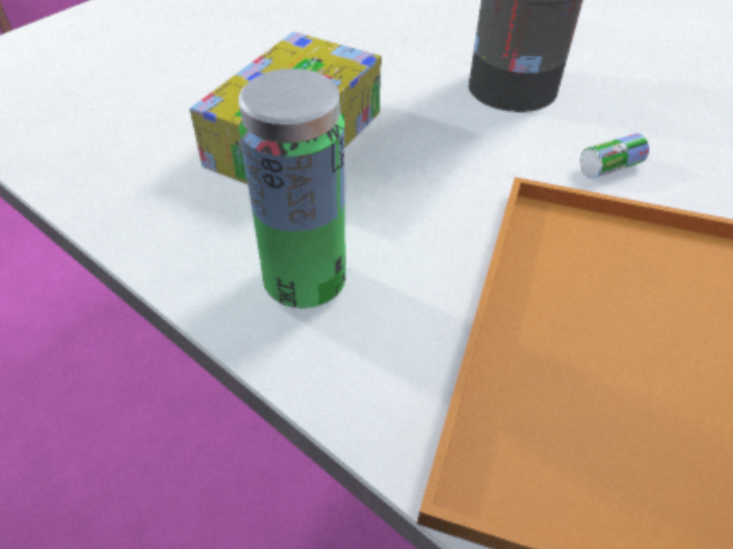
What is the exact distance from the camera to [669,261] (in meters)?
0.476

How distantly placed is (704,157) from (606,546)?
0.384 metres

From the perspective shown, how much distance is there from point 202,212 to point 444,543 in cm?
31.9

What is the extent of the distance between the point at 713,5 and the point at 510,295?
556mm

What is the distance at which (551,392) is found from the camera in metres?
0.393

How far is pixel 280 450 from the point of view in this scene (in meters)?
1.129

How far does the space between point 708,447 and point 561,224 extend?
0.199 metres

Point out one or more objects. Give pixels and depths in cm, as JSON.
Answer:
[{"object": "jar", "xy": [295, 183], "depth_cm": 35.7}, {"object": "battery", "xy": [614, 156], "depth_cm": 53.4}]

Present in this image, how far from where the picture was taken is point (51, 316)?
1.344m

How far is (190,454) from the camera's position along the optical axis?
112.0 cm

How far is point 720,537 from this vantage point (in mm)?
331

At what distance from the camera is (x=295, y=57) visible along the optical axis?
0.569m

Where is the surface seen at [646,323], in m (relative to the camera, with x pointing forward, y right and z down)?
(0.434, 0.190, 0.034)

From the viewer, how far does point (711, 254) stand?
0.481 m

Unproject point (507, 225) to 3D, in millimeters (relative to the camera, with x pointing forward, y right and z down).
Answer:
(480, 105, -35)
